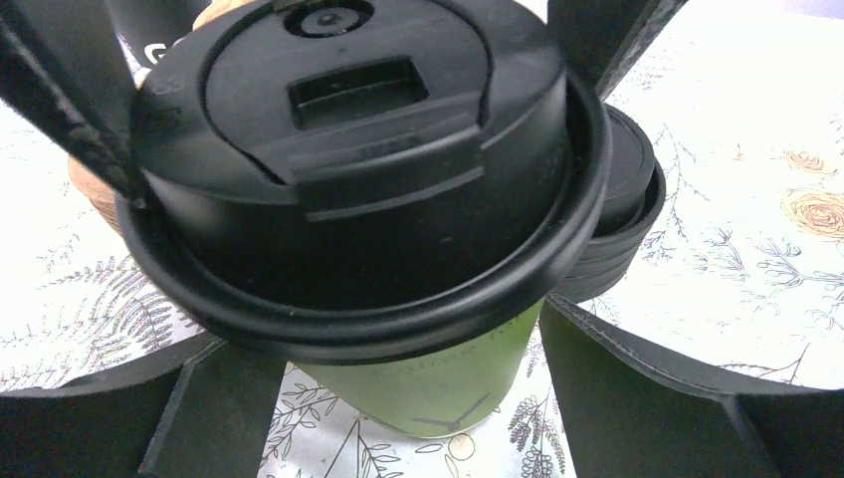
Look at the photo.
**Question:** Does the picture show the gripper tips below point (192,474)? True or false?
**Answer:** False

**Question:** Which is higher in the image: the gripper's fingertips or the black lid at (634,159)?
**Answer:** The black lid at (634,159)

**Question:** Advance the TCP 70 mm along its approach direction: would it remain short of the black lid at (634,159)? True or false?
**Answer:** False

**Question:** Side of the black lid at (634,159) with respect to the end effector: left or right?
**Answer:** Right

